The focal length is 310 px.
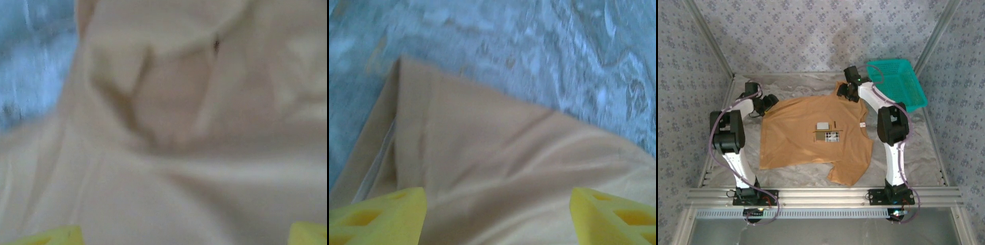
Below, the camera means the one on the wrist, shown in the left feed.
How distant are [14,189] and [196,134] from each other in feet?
0.41

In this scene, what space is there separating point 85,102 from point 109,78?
2.1 centimetres

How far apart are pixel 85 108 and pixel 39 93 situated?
34 millimetres

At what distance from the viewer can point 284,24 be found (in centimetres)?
15.1

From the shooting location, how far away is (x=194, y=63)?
0.17 meters

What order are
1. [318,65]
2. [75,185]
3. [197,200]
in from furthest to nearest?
[75,185] > [197,200] > [318,65]

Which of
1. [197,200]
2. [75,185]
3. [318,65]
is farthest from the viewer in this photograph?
[75,185]

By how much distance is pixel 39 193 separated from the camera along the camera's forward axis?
0.656 ft

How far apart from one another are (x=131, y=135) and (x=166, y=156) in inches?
0.96

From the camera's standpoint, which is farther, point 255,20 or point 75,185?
point 75,185

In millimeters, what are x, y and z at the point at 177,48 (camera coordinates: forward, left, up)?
(169, -8, 41)

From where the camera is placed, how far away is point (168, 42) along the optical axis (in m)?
0.17

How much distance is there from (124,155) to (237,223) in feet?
0.24

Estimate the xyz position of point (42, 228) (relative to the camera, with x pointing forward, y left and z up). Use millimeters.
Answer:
(199, 76, -67)

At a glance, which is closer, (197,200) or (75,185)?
(197,200)

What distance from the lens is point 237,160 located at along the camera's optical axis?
0.523ft

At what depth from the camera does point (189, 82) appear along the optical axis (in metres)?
0.17

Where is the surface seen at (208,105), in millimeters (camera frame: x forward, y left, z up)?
(164, -24, 9)

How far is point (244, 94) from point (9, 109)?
0.493 ft

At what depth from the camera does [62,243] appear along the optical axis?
7.7 cm

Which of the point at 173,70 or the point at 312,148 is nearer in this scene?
the point at 312,148

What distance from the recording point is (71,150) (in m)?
0.19

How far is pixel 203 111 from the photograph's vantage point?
16.5 cm
